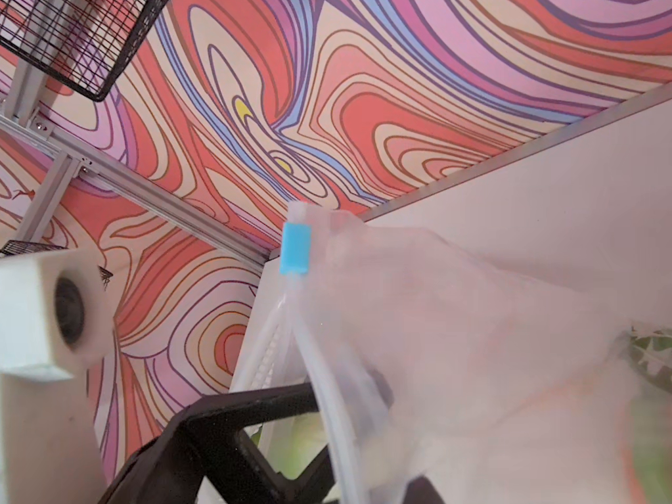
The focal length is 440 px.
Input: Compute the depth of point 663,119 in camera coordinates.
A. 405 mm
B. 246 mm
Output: A
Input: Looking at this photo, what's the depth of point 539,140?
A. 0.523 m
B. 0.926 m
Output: A
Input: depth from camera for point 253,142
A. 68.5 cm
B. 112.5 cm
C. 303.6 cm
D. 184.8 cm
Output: A
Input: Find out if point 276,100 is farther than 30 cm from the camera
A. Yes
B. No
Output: A
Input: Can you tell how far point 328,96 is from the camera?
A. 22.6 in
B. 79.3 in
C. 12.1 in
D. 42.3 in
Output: A
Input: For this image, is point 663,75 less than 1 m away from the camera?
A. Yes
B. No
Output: A
